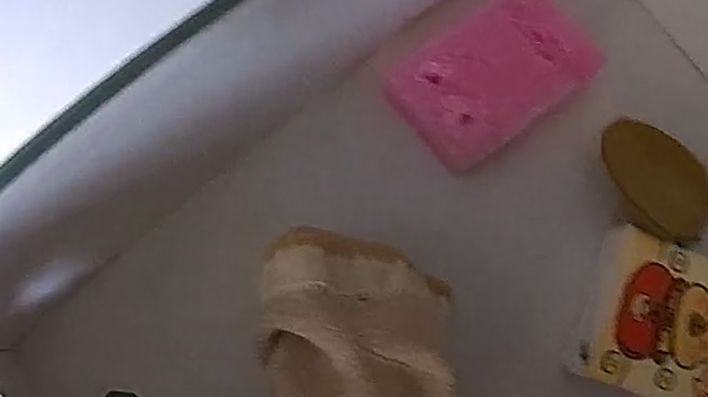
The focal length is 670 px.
Query: I want a half-size crop that includes the glossy yellow tissue pack. Which half do I discard, right or left?
Result: left
Query: Turn the photo upside down with a half-turn. Is the flat pink sponge then to the right or left of the glossy yellow tissue pack?
Result: right
Query: If we cropped this photo down to only its right half, would the flat pink sponge still be in it?
Result: yes
Query: Which of the limp beige stocking or the flat pink sponge sits with a smaller gap to the image's lower border?
Result: the limp beige stocking
Query: In a coordinate system for this image where y increases upward, would the flat pink sponge get a higher y value than the limp beige stocking?
Result: yes
